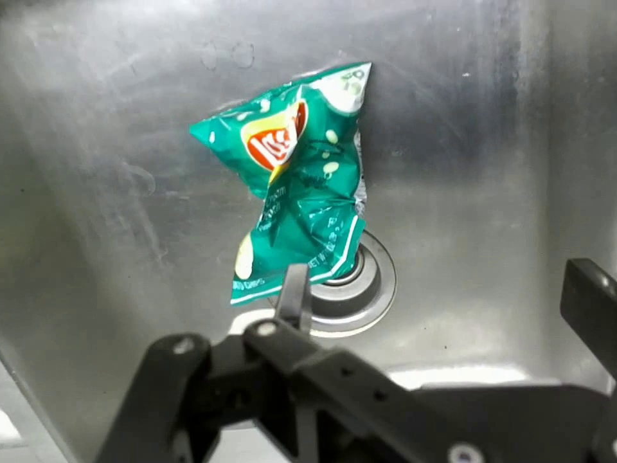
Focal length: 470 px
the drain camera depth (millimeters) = 416
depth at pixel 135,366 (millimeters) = 421
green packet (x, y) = 312,173
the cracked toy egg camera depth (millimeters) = not in this picture
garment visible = no
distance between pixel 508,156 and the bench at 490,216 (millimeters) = no bench in this image
